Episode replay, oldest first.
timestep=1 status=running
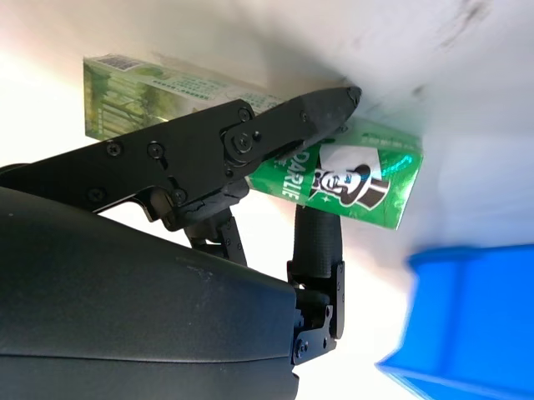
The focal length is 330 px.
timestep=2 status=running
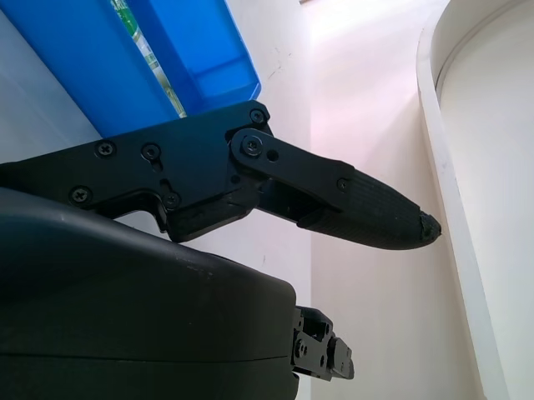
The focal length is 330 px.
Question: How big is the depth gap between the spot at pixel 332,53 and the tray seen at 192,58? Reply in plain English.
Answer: I'd say 23.1 in.

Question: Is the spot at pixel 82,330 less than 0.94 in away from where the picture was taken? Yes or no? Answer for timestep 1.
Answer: No

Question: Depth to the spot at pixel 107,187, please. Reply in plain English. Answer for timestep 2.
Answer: Depth: 3.0 in.

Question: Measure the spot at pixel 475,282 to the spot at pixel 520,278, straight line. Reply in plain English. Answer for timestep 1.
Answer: That's roughly 0.8 in.

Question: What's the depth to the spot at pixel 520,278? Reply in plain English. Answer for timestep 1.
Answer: Estimated at 5.8 in.

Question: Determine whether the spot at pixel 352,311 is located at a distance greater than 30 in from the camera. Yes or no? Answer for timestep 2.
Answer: No

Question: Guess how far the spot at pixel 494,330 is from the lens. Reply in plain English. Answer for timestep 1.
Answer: Somewhere near 5.5 in.

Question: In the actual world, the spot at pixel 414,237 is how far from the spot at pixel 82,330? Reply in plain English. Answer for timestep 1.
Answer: roughly 6.7 in

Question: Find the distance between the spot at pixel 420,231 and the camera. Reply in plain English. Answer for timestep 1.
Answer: Depth: 7.0 in.

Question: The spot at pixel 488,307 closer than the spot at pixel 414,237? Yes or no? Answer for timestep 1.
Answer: Yes

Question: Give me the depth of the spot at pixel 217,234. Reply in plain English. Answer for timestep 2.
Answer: About 13.7 in from the camera.

